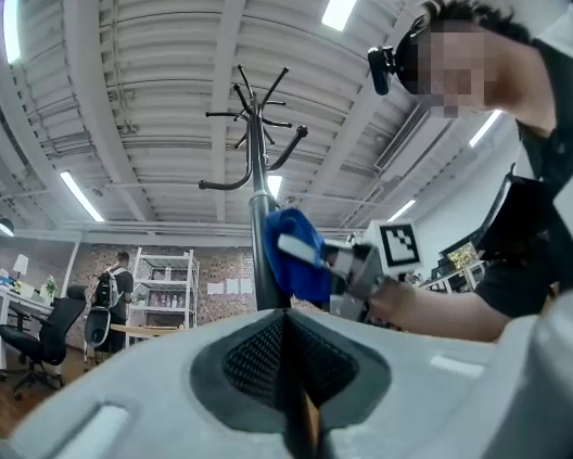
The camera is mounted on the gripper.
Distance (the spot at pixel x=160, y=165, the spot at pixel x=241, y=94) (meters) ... 2.77
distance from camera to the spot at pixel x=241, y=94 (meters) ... 0.45
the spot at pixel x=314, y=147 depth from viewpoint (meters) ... 2.54
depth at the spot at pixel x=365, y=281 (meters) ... 0.18
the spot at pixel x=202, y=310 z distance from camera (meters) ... 2.81
